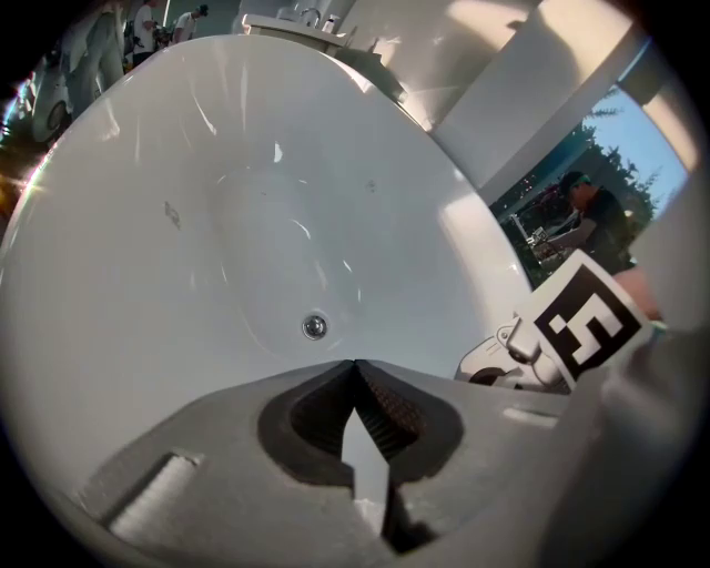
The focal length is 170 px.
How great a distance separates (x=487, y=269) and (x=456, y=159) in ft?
0.909

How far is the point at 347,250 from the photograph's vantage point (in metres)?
0.537

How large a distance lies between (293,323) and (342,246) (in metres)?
0.283

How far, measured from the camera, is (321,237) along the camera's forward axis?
0.549 m

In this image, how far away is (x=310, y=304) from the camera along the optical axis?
48.2cm

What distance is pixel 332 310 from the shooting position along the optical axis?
0.494 m

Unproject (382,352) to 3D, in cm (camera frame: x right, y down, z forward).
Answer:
(7.8, 20.4, 46.1)

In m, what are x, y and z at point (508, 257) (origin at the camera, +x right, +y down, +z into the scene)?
(0.286, -0.045, 0.246)

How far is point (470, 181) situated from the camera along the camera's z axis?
304 mm

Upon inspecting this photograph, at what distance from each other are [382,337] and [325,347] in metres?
0.165

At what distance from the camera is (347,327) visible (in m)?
0.487

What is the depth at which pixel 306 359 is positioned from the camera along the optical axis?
43.1 centimetres

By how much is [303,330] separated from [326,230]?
33.4 centimetres

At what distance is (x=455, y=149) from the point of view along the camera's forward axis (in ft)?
1.016

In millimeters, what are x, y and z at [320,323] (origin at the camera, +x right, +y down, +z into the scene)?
(-102, 121, 475)

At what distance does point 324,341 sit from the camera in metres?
0.464
